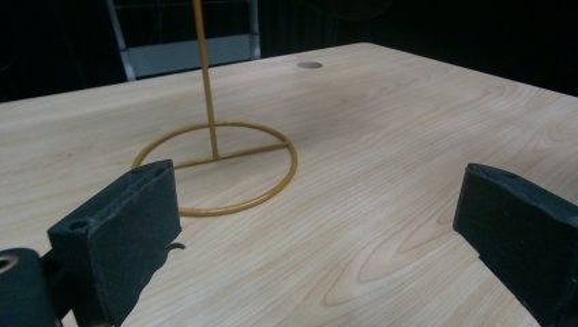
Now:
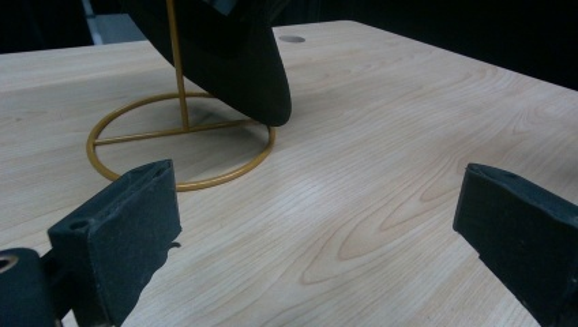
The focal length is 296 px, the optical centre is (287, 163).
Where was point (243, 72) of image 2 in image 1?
moved
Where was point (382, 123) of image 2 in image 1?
[399, 146]
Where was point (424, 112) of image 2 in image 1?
[441, 133]
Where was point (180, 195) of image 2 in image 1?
[211, 220]
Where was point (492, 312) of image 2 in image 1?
out of view
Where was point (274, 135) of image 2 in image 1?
[296, 161]
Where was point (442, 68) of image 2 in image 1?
[459, 87]
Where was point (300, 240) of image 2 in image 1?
[322, 263]
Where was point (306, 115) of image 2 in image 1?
[325, 140]
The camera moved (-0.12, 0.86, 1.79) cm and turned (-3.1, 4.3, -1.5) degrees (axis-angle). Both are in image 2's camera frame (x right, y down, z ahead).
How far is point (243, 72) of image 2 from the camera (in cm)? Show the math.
In image 1: it moved, so can't triangulate
Depth ≈ 20.1 cm
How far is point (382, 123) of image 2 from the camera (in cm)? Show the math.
In image 1: (399, 146)
Lens distortion: small
With the camera's turn undone = (399, 146) rotated by (3.1, -4.3, 1.5) degrees = (375, 133)
Parallax in y = 133 − 123 = 10 px
Pixels from centre = 133 − 163 = -30 px
Depth = (focal length × move down − pixels from centre × move ahead) / parallax = (296 × 0.86 − (-30) × 1.79) / 10 = (254.56 − (-53.7)) / 10 = 308.26 / 10 = 30.8 cm
